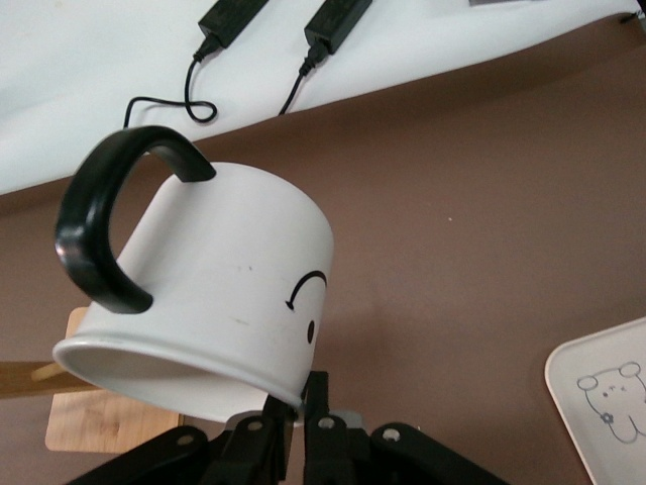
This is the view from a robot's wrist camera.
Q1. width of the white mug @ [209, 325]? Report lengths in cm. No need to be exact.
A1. About 9 cm.

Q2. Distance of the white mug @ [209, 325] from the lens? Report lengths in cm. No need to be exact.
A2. About 11 cm.

